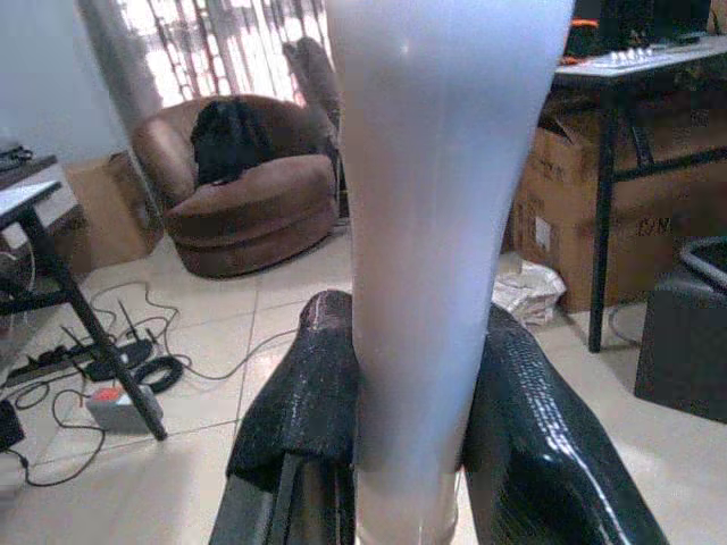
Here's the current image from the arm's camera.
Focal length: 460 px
Judging by eye, the point at column 84, row 481 is 1039 millimetres from the camera.
Depth-wise, of the point at column 56, row 454 and the point at column 638, row 411, the nearer is the point at column 638, row 411.
Seen from the camera, the point at column 158, row 378 lies at a depth of 1302 millimetres.
The camera depth at the point at column 67, row 478 is 1059 millimetres.
The point at column 586, row 170 appears at a camera distance of 1057 millimetres.
